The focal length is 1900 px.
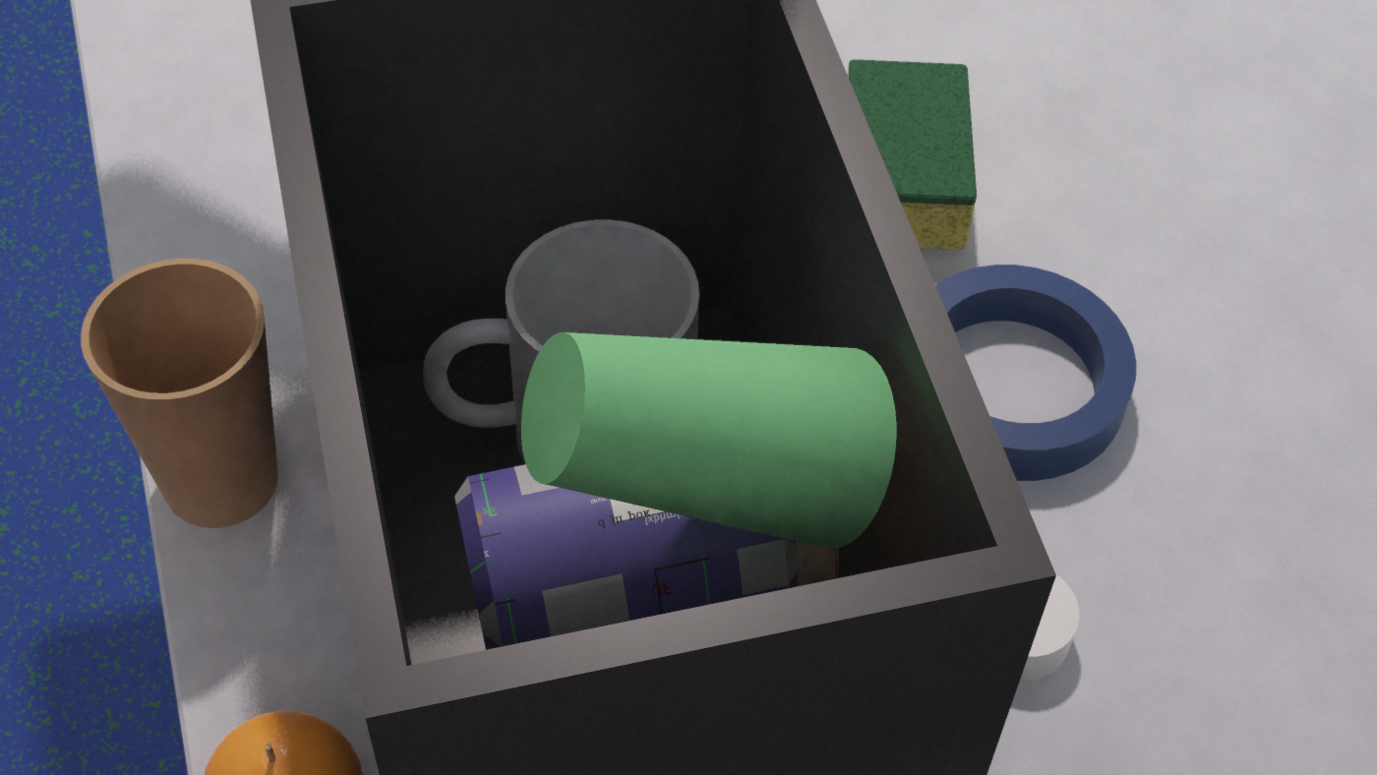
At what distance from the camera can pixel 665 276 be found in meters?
0.791

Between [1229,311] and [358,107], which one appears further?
[1229,311]

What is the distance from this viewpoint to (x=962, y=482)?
577 millimetres

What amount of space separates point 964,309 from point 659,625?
14.78 inches

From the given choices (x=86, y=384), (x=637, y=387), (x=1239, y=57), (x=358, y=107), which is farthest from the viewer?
(x=86, y=384)

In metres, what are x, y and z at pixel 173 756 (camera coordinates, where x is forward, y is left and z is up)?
(1.395, 0.378, -0.271)

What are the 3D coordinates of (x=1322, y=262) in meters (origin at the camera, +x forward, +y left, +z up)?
(0.914, -0.305, 0.060)

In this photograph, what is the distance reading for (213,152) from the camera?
0.939 meters

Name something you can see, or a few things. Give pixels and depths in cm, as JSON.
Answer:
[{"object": "sponge", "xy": [923, 142], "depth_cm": 90.2}]

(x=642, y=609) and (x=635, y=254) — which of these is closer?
(x=642, y=609)

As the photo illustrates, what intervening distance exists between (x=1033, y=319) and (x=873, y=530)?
22.5cm

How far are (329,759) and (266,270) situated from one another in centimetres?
28.5

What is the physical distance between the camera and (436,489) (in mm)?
820

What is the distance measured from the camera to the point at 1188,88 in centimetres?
98.2

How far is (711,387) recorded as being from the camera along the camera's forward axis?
59.0cm

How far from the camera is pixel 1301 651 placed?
0.786 m

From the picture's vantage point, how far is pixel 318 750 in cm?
69.3

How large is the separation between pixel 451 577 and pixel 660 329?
5.46 inches
